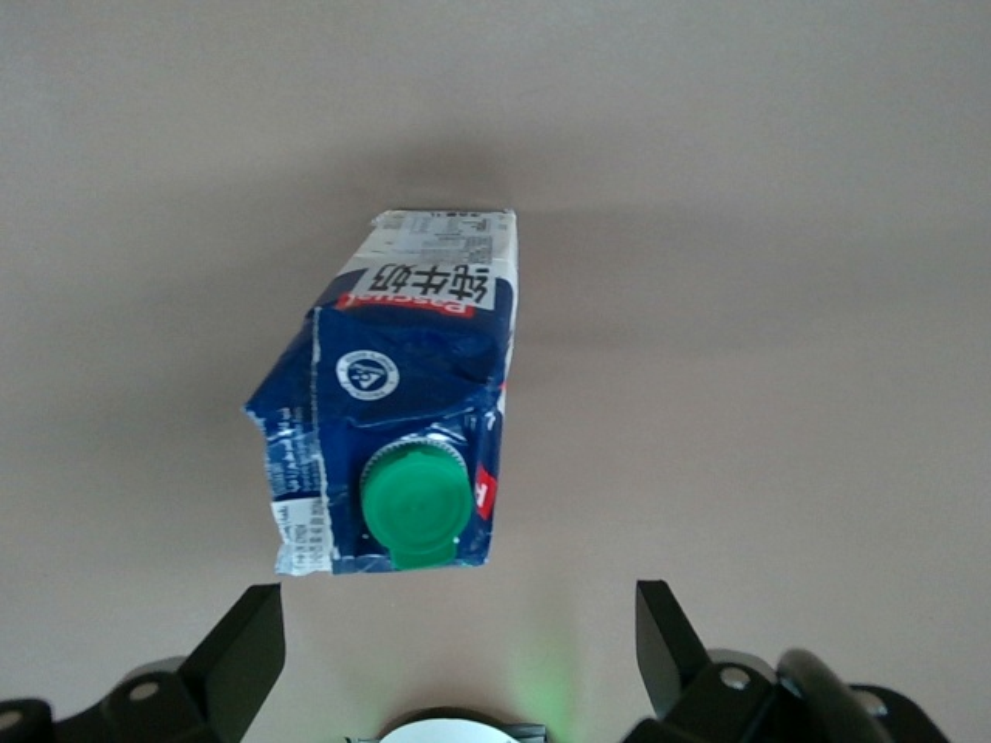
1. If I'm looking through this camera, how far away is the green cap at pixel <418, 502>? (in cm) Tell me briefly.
From the viewpoint of this photo, the green cap at pixel <418, 502> is 16.7 centimetres away.
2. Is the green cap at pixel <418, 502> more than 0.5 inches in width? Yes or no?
yes
